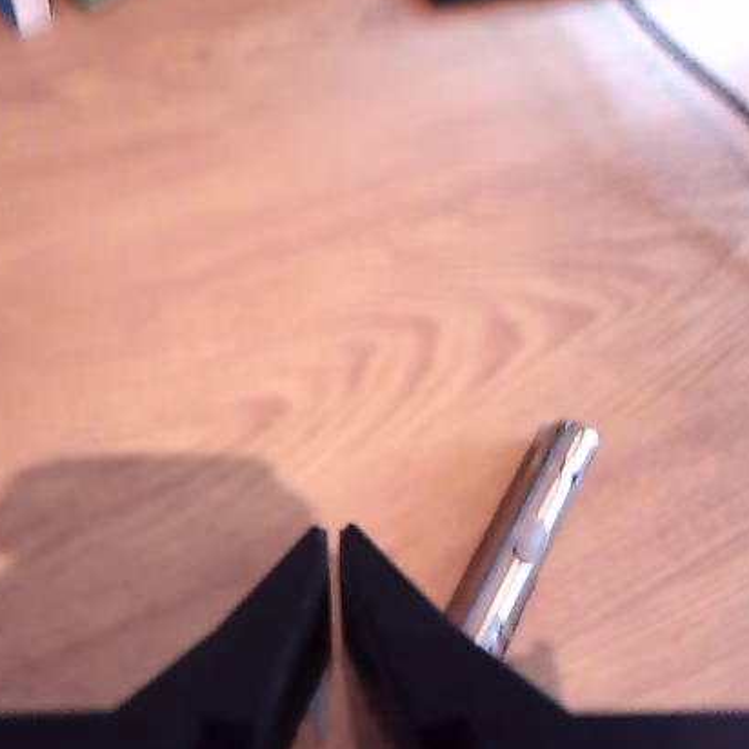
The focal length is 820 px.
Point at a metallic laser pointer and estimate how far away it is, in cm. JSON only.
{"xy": [493, 593], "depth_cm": 24.1}
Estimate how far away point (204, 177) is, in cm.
32.0
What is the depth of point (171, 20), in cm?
35.7
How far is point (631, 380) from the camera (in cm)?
29.3
